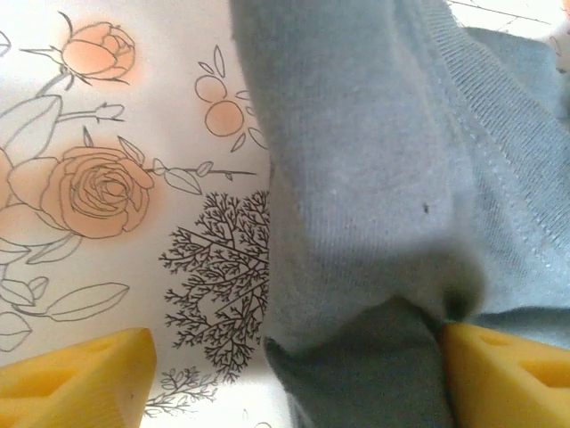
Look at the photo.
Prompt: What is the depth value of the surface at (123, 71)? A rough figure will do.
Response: 10 cm

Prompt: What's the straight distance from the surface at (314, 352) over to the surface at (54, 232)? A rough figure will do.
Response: 8 cm

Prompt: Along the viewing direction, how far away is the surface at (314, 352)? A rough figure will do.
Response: 9 cm

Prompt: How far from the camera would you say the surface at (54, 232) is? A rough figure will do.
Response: 9 cm

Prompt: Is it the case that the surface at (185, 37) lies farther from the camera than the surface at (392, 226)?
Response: yes

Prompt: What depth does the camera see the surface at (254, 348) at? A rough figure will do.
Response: 11 cm

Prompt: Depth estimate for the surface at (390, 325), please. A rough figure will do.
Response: 9 cm

